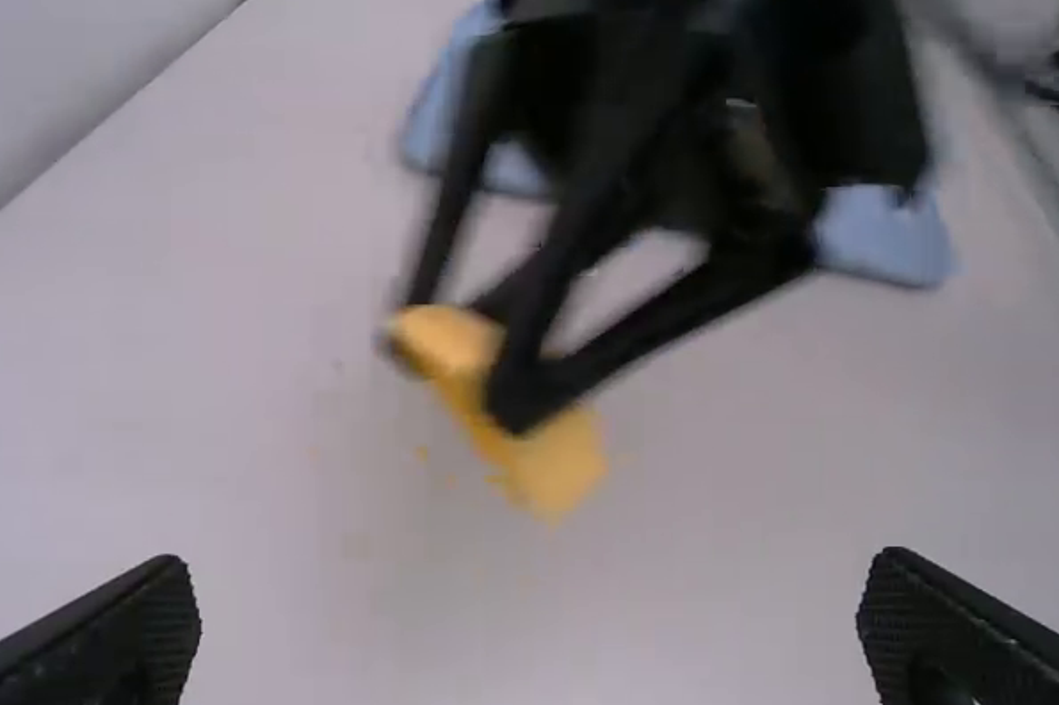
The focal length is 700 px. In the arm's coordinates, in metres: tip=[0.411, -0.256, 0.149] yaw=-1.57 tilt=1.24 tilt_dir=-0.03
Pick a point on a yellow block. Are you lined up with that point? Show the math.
Yellow block: at (550, 467)
Spot straight below the gripper: below the image
Gap right in the image ≈ 0.007 m
Gap up in the image ≈ 0.041 m
Image right, in the arm's axes = (cos(yaw), sin(yaw)) = (cos(-1.57), sin(-1.57)) = (0.001, -1.000)
Image up, in the arm's axes = (-sin(yaw), cos(yaw)) = (1.000, 0.001)
Move = gap right × image right + gap up × image up = 0.007 × (0.001, -1.000) + 0.041 × (1.000, 0.001) = (0.041, -0.007) m
Target = tip + move = (0.411, -0.256) + (0.041, -0.007) = (0.452, -0.263) m
Length of the move = √(0.041² + (-0.007)²) = 0.042 m
Lined up (within 0.02 m)? 0.042 ≥ 0.02, so no
